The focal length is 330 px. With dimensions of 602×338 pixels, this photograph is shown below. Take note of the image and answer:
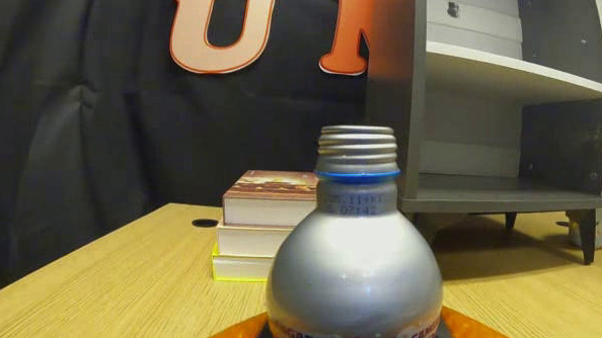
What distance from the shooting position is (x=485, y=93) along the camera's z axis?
526 mm

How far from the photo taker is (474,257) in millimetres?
469

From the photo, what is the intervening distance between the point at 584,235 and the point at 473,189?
23.4 centimetres

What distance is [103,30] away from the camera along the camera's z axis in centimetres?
71.0

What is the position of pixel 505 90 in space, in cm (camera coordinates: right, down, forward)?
(35.5, -15.9, 47.2)

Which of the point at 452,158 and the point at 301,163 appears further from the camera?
the point at 301,163

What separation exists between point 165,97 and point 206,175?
0.846ft

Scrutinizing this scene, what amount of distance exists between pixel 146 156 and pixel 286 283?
850 mm

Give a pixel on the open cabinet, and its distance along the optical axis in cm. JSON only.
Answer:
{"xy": [485, 71], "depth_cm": 36.7}

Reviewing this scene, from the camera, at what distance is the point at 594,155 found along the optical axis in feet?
1.230

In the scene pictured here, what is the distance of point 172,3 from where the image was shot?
29.15 inches

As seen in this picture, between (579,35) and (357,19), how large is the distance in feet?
1.693

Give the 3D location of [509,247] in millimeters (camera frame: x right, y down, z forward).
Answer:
(384, 173, 499)

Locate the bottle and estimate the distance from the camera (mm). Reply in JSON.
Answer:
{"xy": [354, 324], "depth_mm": 80}

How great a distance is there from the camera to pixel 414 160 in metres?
0.353

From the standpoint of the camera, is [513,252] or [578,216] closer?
[578,216]

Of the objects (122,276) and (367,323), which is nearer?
(367,323)

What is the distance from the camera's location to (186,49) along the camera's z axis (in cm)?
75.5

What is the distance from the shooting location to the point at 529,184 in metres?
0.486
